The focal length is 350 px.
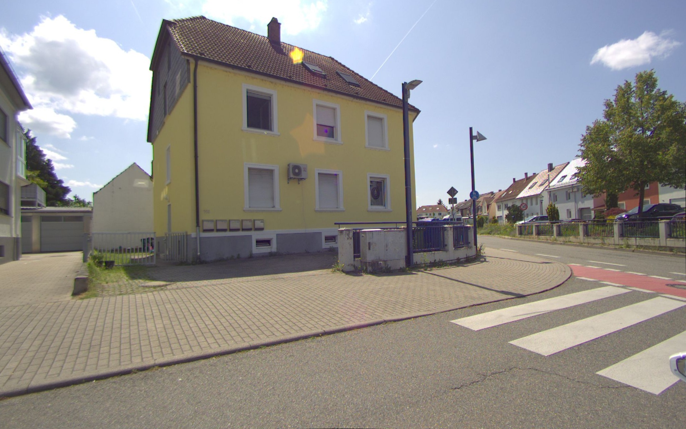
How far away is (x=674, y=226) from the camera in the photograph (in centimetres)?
1640

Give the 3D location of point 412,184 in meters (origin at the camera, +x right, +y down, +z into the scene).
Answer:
(3.67, -1.73, 19.24)

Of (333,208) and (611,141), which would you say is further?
(611,141)

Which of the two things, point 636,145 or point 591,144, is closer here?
point 636,145

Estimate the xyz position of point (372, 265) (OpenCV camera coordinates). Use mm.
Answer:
(733, 1298, 9727)

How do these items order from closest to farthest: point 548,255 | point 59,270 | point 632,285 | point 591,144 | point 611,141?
point 632,285, point 59,270, point 548,255, point 591,144, point 611,141

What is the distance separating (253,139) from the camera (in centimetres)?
1405

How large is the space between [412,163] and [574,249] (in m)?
8.77

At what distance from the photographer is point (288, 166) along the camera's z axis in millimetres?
14412

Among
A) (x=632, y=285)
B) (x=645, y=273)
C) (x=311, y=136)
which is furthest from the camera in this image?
(x=311, y=136)

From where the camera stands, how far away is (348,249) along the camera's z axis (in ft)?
32.0

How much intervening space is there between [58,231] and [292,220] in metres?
24.9

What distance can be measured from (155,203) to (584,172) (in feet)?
81.9

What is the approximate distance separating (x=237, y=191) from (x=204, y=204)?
1292 millimetres

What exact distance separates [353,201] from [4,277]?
12.2 metres

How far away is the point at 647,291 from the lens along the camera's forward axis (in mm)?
7146

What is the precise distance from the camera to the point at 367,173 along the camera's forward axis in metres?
17.4

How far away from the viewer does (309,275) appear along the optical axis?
8.45 meters

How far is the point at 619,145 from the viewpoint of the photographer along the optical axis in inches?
767

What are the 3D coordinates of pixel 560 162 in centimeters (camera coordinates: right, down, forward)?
(4080, -992, 6673)

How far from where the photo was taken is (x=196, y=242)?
1251cm

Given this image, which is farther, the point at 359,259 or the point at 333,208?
the point at 333,208

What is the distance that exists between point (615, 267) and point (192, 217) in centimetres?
1376
